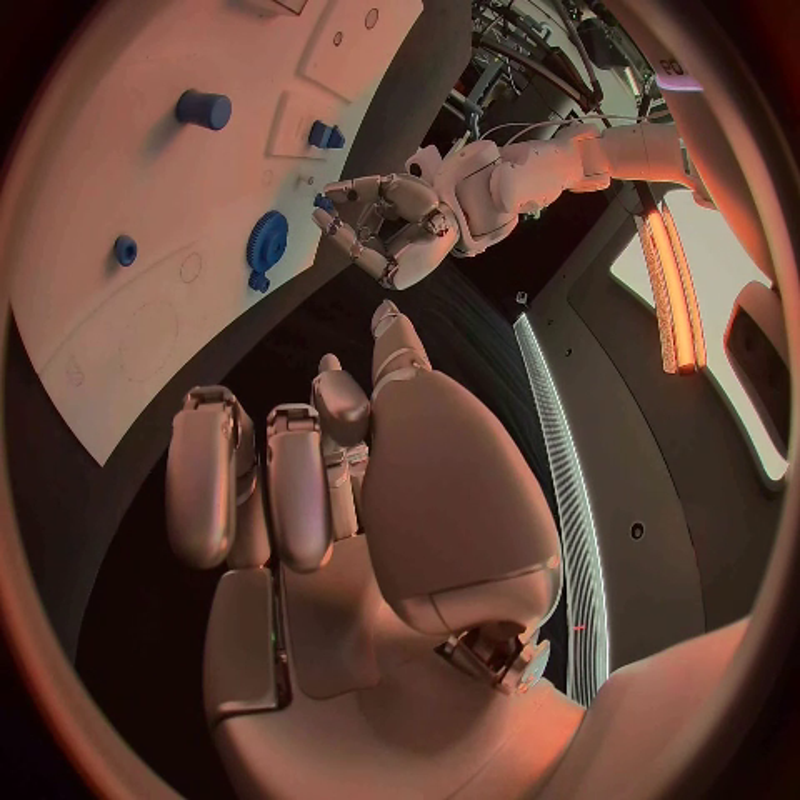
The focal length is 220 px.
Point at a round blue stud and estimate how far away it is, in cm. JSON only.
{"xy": [267, 242], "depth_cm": 20.2}
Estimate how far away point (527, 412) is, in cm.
180.5
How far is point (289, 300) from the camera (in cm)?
37.7
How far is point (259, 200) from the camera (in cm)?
16.8
